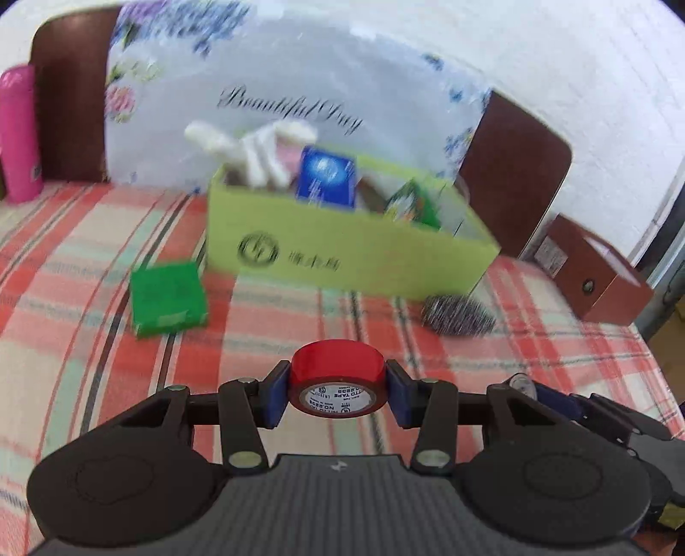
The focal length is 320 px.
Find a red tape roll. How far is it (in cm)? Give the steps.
Pixel: (336, 377)
Opposite edges: (290, 378), (385, 378)
Size in pixels = 385 - 290 = 95 px
Real size: about 4.0 cm
Distance = focal length * real size / size in pixels = 320 * 4.0 / 95 = 13.5 cm
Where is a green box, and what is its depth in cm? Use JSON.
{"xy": [167, 294], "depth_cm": 22.3}
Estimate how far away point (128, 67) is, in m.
0.243
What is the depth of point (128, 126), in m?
0.296
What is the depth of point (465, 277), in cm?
31.3
